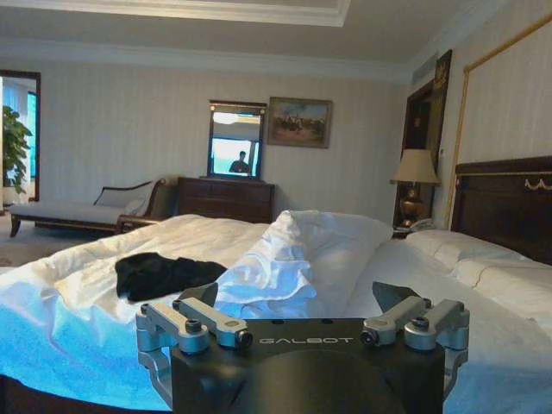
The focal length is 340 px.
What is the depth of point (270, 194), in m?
4.028
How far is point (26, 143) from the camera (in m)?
4.600
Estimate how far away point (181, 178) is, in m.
4.082
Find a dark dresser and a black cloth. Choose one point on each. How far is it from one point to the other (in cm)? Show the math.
Dark dresser: pixel (244, 200), depth: about 405.2 cm
Black cloth: pixel (148, 276), depth: about 100.6 cm
Gap in the image plane: about 31.7 cm
Depth gap = 405.2 - 100.6 = 304.6 cm
Total distance = sqrt(gap in the image plane^2 + depth gap^2) = sqrt(31.7^2 + 304.6^2) = 306.2 cm
